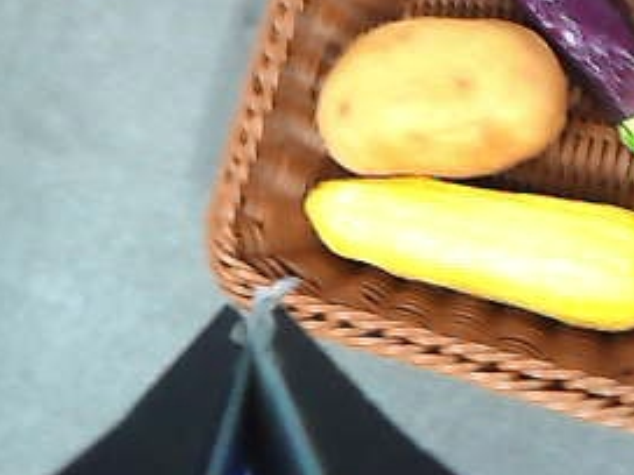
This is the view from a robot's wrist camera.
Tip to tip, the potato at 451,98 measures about 8.9 cm.
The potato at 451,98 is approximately 5.7 cm in width.
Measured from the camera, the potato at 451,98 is 36.7 cm away.
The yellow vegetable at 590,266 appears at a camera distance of 35.3 cm.
